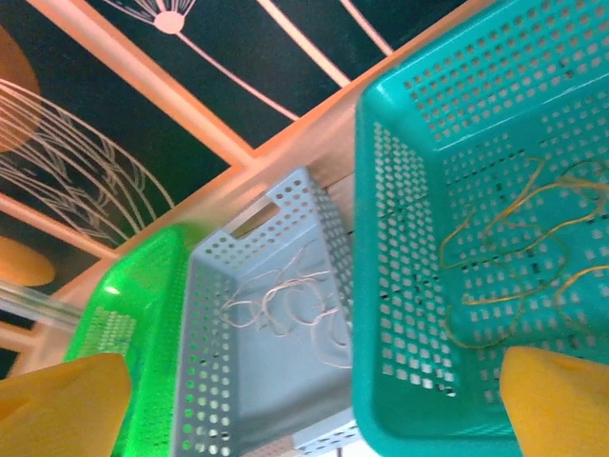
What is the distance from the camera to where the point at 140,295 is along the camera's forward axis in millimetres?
688

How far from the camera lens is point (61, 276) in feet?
2.394

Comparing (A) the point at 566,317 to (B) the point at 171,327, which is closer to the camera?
(A) the point at 566,317

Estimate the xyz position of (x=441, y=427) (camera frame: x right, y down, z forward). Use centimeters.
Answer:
(8.5, 12.1, 23.2)

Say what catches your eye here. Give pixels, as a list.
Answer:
- whitish cables [284, 300]
- yellowish cables [504, 238]

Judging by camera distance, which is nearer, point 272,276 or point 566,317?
point 566,317

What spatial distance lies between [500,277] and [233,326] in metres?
0.326

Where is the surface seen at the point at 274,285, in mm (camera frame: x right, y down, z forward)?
(-39, 69, 497)

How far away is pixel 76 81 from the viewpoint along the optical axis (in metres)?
0.416

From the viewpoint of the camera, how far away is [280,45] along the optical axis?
38.4 cm

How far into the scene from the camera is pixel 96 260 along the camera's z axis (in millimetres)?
685

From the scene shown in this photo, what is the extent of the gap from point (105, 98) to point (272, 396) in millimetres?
387

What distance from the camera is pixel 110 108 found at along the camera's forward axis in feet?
1.446

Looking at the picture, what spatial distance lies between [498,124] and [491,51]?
0.242 feet

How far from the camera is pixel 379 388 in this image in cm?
22.8

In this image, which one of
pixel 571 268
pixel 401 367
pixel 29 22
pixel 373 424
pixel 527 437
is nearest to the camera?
pixel 527 437

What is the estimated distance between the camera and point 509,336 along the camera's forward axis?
28.2cm

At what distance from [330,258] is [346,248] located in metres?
0.081
